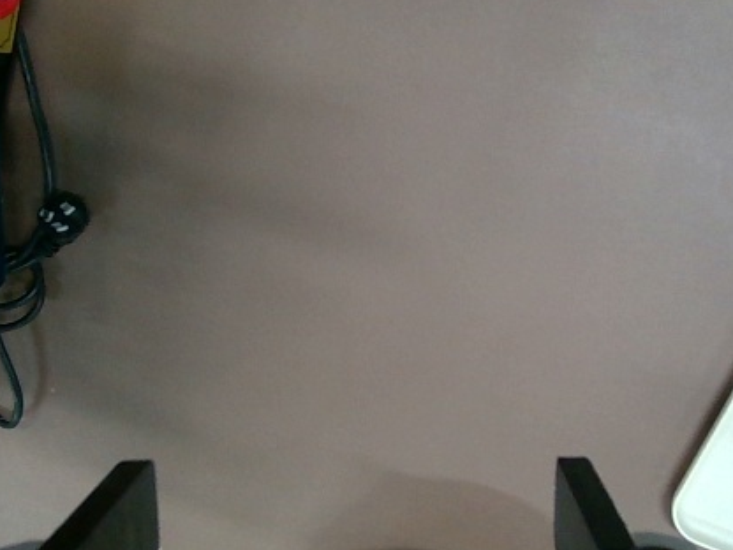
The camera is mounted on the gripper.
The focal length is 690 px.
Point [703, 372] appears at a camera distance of 0.51 metres.
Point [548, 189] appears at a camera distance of 0.49 metres.
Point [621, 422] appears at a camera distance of 0.53 metres.
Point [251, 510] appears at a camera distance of 0.60 metres.
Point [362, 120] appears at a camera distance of 0.49 metres.
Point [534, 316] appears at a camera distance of 0.51 metres.
